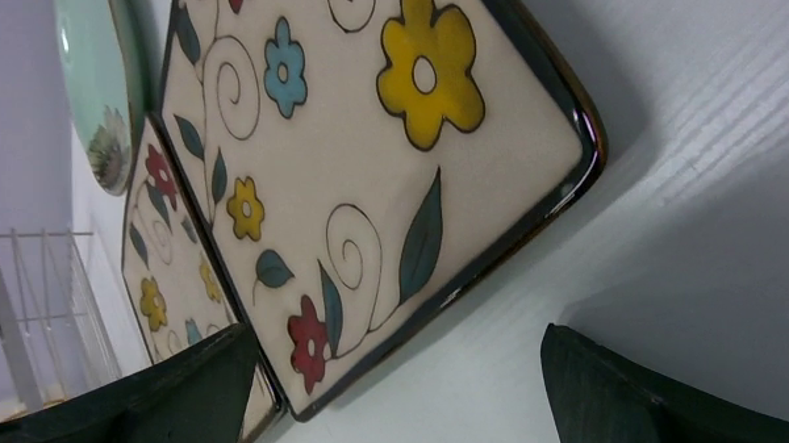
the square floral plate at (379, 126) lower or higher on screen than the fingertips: Higher
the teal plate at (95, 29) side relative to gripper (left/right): Left
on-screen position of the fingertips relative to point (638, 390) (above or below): Above
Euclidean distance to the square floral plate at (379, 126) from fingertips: 0.070 m
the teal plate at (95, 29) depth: 0.408 m
